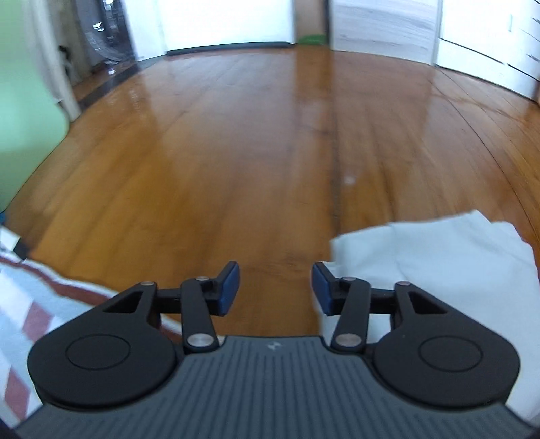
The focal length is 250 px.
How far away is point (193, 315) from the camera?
7.5 cm

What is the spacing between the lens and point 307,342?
6.2cm

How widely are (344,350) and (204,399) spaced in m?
0.038

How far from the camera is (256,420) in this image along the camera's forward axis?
3.7cm

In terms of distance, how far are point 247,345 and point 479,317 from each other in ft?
0.629

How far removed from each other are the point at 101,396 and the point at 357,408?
0.055 metres

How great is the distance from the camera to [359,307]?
0.080 metres

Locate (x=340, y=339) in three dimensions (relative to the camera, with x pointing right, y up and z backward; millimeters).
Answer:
(19, -33, -63)

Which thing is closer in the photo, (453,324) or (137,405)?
(137,405)

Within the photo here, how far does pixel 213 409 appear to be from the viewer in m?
0.039

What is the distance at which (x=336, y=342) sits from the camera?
6.2cm

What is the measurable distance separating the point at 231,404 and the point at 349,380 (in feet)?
0.086

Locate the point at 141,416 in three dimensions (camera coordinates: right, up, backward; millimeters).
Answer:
(-26, -39, -34)

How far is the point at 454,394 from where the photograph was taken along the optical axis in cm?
3.5

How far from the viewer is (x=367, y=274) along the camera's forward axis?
17.6 cm
